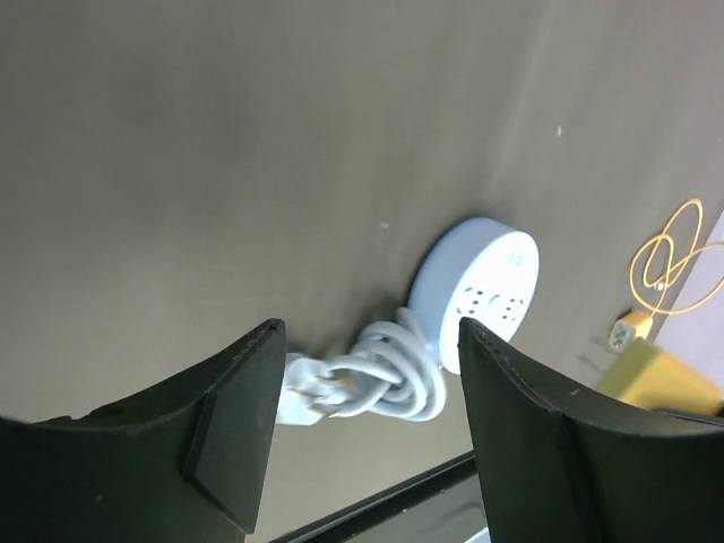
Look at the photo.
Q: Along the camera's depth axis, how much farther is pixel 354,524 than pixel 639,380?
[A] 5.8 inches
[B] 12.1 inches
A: [A] 5.8 inches
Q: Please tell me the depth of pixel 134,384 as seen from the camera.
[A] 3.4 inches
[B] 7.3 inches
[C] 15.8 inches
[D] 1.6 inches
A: [B] 7.3 inches
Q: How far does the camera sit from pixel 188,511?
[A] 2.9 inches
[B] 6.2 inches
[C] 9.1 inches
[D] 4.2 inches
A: [A] 2.9 inches
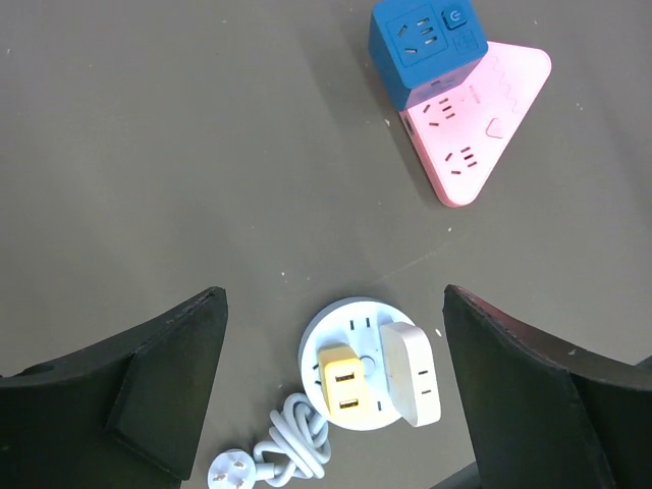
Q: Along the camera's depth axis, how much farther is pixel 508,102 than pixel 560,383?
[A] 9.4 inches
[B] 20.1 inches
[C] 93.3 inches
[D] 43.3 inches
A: [A] 9.4 inches
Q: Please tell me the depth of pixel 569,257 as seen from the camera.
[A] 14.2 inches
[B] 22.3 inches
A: [A] 14.2 inches
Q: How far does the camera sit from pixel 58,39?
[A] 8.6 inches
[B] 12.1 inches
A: [B] 12.1 inches
